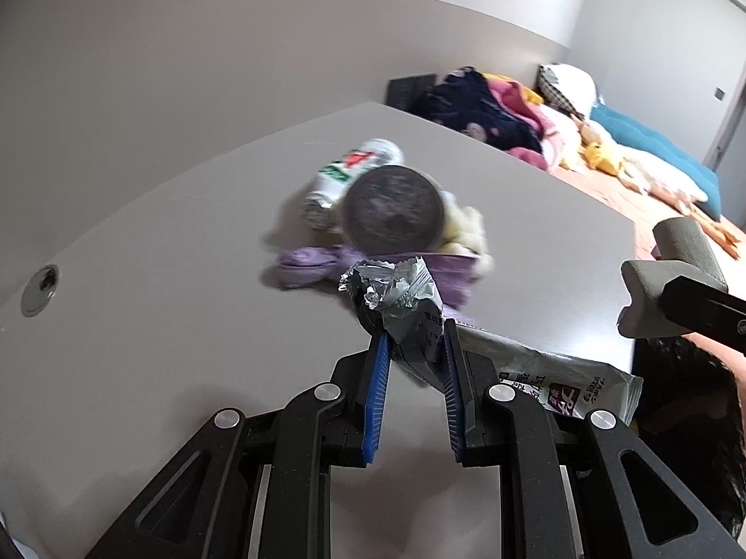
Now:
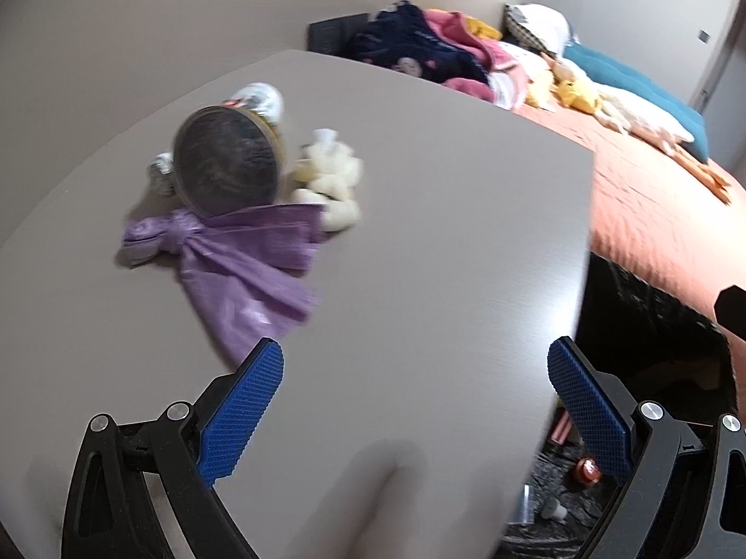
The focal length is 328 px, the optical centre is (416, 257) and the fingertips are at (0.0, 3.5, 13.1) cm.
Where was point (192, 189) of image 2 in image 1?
[355, 228]
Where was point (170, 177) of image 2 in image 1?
[332, 215]
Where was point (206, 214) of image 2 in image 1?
[365, 251]
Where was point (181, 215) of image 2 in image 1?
[346, 250]
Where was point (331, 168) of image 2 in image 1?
[471, 228]
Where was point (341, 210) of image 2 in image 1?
[484, 262]
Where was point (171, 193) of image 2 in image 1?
[324, 228]
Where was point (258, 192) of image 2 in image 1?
[406, 240]
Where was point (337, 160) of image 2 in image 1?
[474, 222]
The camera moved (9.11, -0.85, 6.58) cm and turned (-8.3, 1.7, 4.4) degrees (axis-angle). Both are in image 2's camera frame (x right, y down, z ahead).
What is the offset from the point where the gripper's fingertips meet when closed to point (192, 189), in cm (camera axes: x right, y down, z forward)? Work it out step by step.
Match in image 1: (355, 228)
Lens distortion: too large to triangulate
Depth by eye ≈ 17.3 cm
Right of the camera ≈ -14.6 cm
Down from the camera ≈ -4.4 cm
From the fingertips = (right, down, depth) − fingertips = (-14.6, -4.4, 17.3) − (0.0, 3.5, 13.1) = (-14.6, -7.9, 4.2) cm
Between the fingers? no
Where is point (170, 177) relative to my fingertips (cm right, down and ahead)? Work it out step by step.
Match in image 1: (332, 215)
Lens distortion: too large to triangulate
Depth by eye ≈ 17.0 cm
Right of the camera ≈ -16.6 cm
Down from the camera ≈ -5.3 cm
From the fingertips = (right, down, depth) − fingertips = (-16.6, -5.3, 17.0) − (0.0, 3.5, 13.1) = (-16.6, -8.8, 3.9) cm
Between the fingers? no
